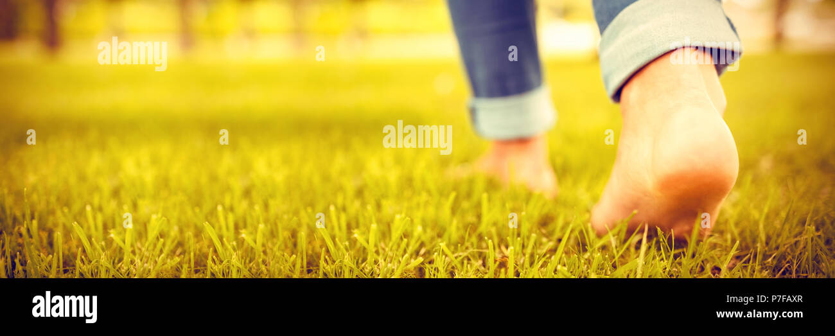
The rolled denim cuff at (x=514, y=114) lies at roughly 83.4 centimetres from the camera.
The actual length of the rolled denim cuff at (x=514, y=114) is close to 11.5 centimetres.
